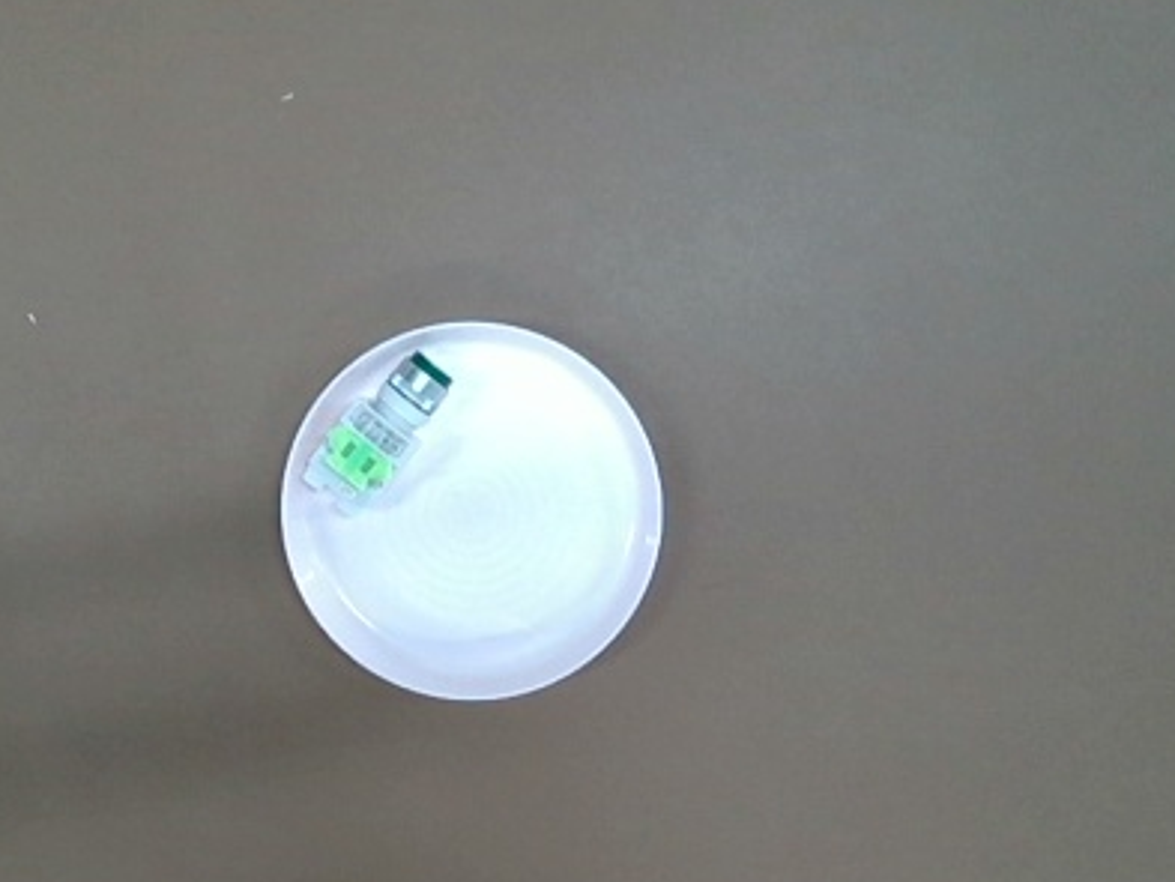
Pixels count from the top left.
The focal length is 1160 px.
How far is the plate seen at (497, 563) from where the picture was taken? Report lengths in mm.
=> The depth is 578 millimetres.
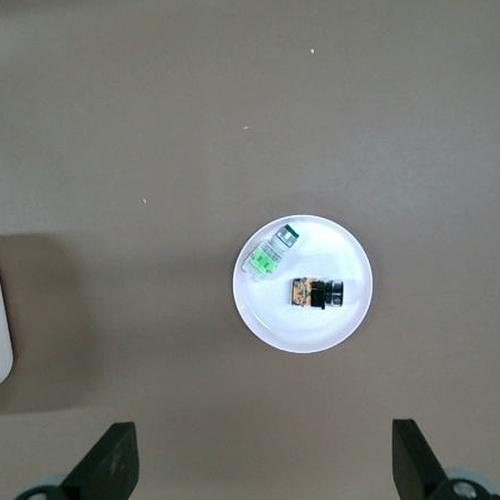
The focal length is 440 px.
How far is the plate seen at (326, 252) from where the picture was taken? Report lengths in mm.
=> The depth is 583 millimetres.
